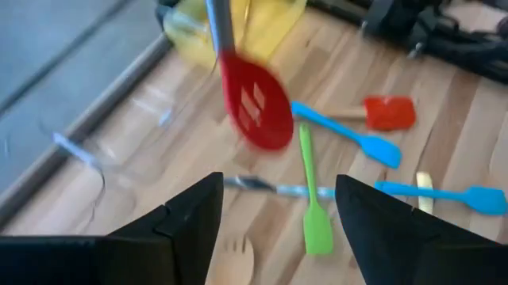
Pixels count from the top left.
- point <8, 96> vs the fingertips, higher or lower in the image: higher
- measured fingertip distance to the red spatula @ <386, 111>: 406 mm
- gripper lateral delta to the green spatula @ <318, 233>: 77 mm to the right
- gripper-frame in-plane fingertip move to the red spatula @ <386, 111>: 216 mm to the right / 41 mm down
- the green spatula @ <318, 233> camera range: 359 mm
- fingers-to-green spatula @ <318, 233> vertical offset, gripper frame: 185 mm down
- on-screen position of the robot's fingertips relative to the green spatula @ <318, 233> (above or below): above
